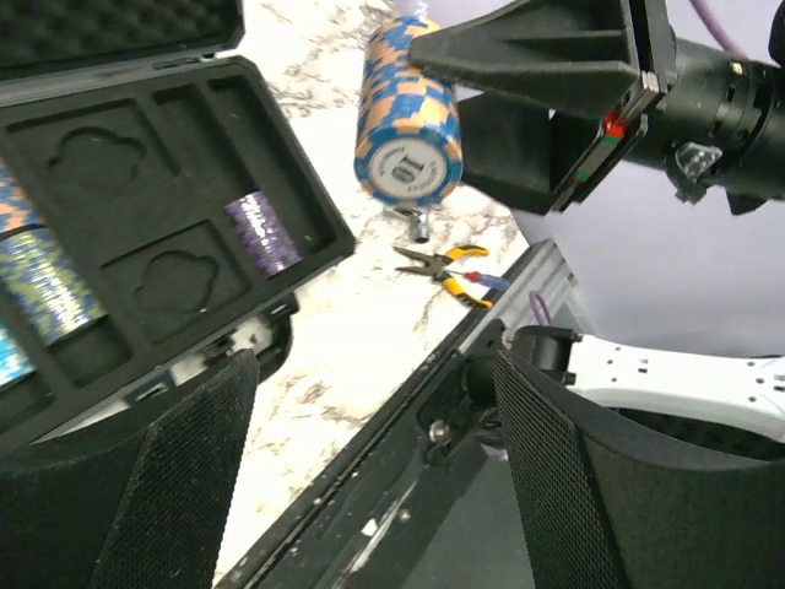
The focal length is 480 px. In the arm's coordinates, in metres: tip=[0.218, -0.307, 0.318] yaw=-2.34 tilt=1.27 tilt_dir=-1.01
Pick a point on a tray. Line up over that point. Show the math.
Tray: pixel (135, 134)
Spot straight below the gripper: (152, 418)
Offset right in the image ≈ -0.055 m
Offset up in the image ≈ 0.212 m
Image right, in the arm's axes = (cos(yaw), sin(yaw)) = (cos(-2.34), sin(-2.34)) = (-0.696, -0.718)
Image up, in the arm's axes = (-sin(yaw), cos(yaw)) = (0.718, -0.696)
Move = offset right · image right + offset up · image up = -0.055 · (-0.696, -0.718) + 0.212 · (0.718, -0.696) = (0.190, -0.108) m
Goal = tip + move = (0.218, -0.307) + (0.190, -0.108) = (0.408, -0.415) m
Distance to move = √(0.190² + (-0.108)²) = 0.219 m
Lined up before moving (within 0.02 m)? 0.219 ≥ 0.02, so no
